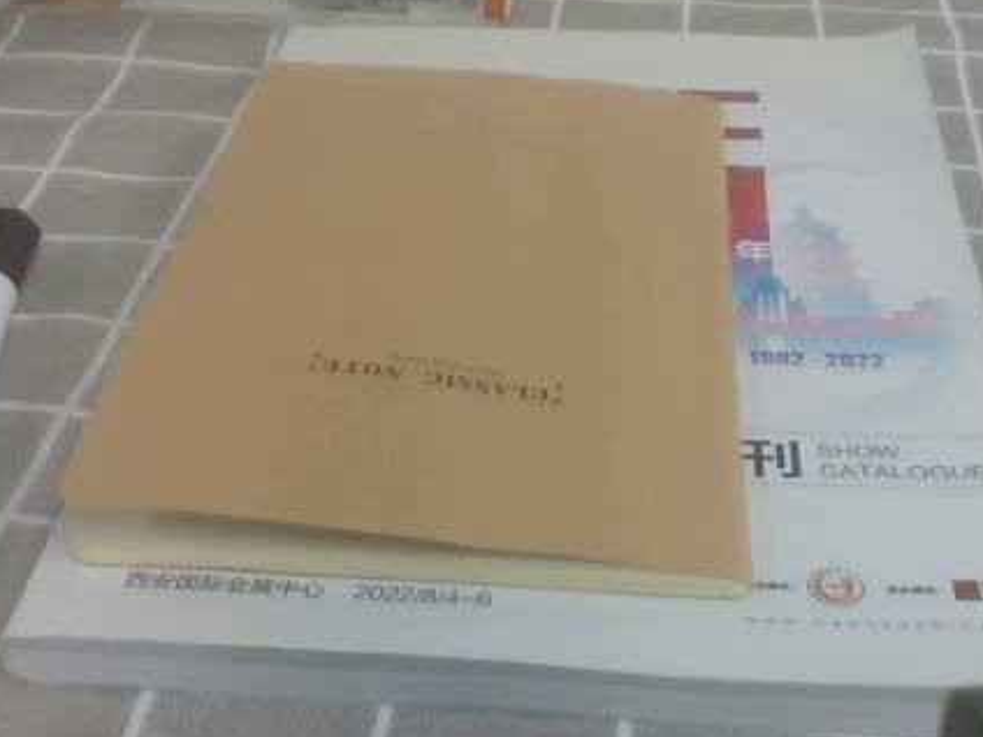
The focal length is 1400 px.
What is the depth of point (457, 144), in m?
0.393
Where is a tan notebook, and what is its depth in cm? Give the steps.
Pixel: (427, 351)
Opposite edges: (144, 310), (730, 342)
Size in pixels = √((730 - 144)² + (342 - 310)²) = 587 px
Real size ≈ 13.9 cm
Distance = focal length × real size / size in pixels = 1400 × 13.9 / 587 = 33.2 cm
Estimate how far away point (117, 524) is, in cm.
28.7
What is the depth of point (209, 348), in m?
0.322
